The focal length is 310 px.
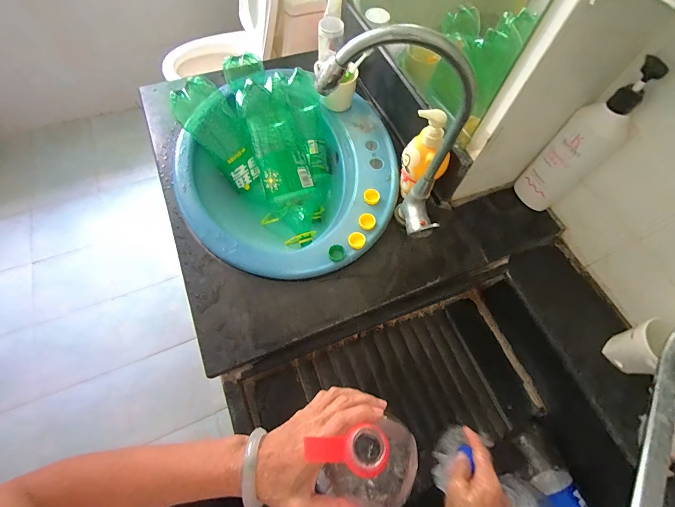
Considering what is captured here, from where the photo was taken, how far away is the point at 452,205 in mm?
659

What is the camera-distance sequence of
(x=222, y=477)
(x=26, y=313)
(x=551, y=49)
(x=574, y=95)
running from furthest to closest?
(x=26, y=313)
(x=574, y=95)
(x=551, y=49)
(x=222, y=477)

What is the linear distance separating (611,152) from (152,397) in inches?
61.55

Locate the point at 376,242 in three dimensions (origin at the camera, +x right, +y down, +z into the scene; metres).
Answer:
(0.074, -0.021, 0.594)

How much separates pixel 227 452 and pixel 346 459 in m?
0.122

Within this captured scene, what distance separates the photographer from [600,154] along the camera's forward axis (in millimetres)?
531

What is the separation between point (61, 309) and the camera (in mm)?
1460

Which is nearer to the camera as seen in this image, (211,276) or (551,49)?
(551,49)

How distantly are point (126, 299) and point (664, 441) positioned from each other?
165.1 centimetres

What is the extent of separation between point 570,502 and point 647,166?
0.636m

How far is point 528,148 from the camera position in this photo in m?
0.589

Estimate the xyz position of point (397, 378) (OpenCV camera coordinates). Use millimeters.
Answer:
(119, 250, 621)

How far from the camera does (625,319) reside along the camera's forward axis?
580 millimetres

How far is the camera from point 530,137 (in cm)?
55.6

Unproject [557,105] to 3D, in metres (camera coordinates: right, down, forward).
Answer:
(0.354, -0.237, 0.500)

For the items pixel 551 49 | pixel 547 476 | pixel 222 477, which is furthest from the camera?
pixel 547 476

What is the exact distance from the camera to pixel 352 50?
338mm

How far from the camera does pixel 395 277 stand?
1.880ft

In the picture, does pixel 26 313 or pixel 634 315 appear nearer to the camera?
pixel 634 315

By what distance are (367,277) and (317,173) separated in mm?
277

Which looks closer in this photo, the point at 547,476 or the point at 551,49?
the point at 551,49

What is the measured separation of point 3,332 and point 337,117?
170.8 centimetres

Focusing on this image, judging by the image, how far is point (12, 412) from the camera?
1.201 metres
